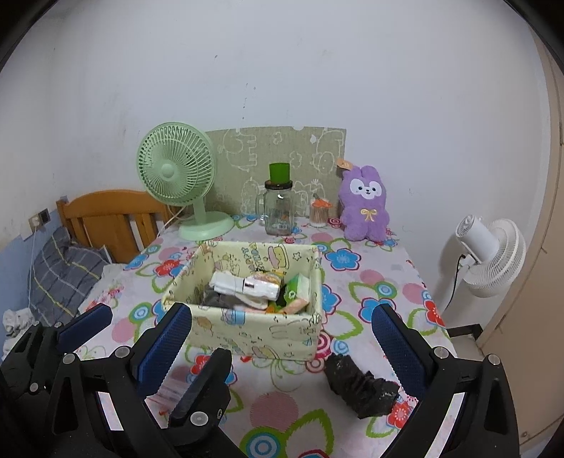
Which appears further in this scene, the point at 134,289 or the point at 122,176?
the point at 122,176

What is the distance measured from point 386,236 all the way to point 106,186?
110.9cm

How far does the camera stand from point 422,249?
70.2 cm

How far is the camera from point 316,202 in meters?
0.592

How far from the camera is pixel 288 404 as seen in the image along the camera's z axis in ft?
0.664

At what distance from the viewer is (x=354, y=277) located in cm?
42.1

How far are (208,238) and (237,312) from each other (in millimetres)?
398

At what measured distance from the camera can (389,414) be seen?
170 mm

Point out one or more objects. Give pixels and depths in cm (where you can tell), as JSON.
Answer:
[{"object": "wooden headboard", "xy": [107, 220], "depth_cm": 78.6}, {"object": "white standing fan", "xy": [489, 255]}, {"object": "black crumpled cloth", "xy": [361, 387], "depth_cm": 19.3}]

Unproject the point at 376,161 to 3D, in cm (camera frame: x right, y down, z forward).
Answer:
(28.8, -20.8, 60.6)

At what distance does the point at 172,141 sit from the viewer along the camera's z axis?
16.57 inches

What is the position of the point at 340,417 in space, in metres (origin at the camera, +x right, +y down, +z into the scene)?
(0.070, 0.219, 0.180)

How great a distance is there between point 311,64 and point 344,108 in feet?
0.547

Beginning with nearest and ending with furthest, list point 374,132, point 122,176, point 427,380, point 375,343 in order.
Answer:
point 427,380
point 375,343
point 374,132
point 122,176

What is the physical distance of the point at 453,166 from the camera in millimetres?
559

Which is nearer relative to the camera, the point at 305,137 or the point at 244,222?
the point at 305,137

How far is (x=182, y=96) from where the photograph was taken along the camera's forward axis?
57.2 centimetres

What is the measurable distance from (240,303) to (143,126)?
72.8cm
